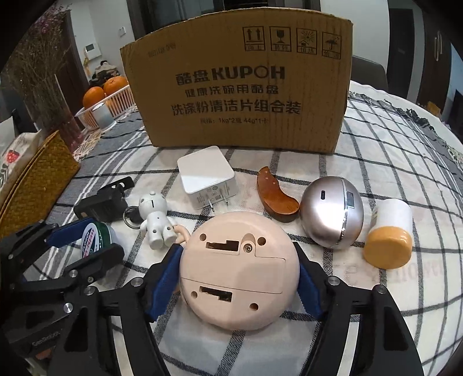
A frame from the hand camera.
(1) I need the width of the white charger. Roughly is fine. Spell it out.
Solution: Forty-four millimetres.
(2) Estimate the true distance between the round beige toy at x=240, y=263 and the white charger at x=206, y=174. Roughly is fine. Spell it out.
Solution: Eighty-eight millimetres.
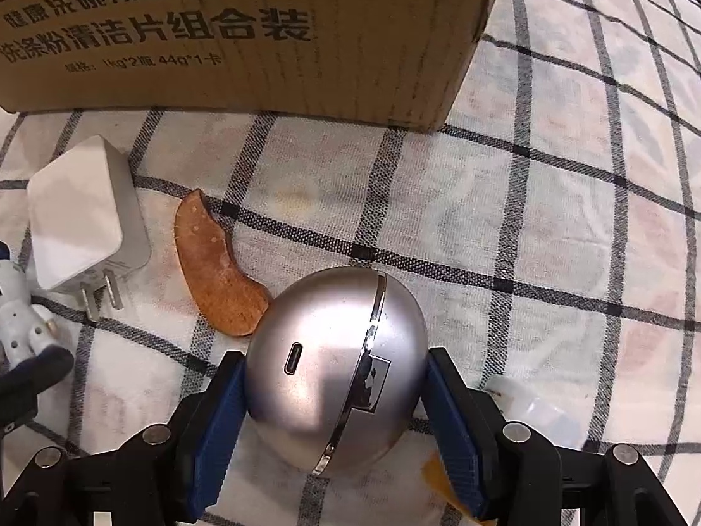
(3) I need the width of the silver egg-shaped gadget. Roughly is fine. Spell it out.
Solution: Forty-nine millimetres.
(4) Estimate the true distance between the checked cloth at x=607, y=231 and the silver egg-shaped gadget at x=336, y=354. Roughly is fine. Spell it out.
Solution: One hundred twenty-six millimetres.
